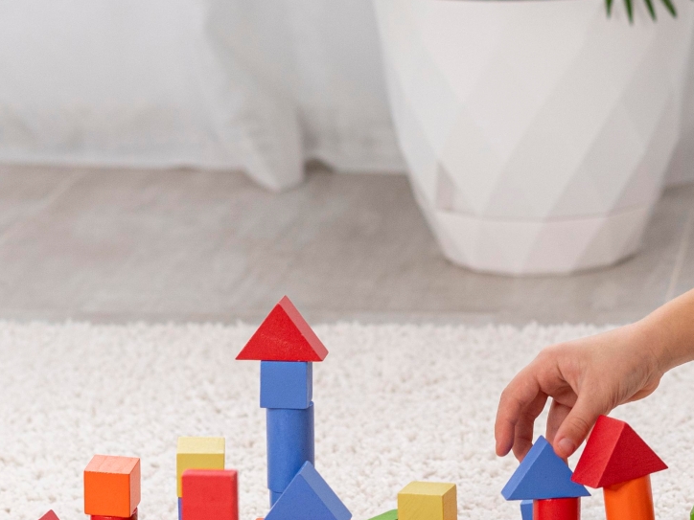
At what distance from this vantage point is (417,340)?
1583mm

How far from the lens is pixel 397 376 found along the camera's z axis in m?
1.48

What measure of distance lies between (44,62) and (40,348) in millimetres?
929

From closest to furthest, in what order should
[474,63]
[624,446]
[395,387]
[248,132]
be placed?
[624,446] → [395,387] → [474,63] → [248,132]

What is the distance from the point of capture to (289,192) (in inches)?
89.2

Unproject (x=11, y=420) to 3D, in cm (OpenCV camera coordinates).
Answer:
(-28, 13, 140)

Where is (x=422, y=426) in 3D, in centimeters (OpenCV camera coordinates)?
(6, 14, 136)

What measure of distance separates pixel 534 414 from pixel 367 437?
1.10 feet

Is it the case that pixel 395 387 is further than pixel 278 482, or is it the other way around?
pixel 395 387

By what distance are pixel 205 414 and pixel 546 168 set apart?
58cm

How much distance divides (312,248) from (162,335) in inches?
16.1

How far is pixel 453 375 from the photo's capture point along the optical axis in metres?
1.49

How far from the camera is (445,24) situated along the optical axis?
1797 mm

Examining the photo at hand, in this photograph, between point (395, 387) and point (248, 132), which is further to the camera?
point (248, 132)

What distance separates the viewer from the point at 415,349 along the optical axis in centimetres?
156

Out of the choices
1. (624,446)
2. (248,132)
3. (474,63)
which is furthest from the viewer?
(248,132)

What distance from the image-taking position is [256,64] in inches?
91.6

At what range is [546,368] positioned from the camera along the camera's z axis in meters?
0.99

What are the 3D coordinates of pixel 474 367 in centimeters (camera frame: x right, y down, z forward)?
(11, 10, 151)

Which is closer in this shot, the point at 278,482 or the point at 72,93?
the point at 278,482

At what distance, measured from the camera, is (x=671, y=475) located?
1.25 meters

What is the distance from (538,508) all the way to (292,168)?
1356mm

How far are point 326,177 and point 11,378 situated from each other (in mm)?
897
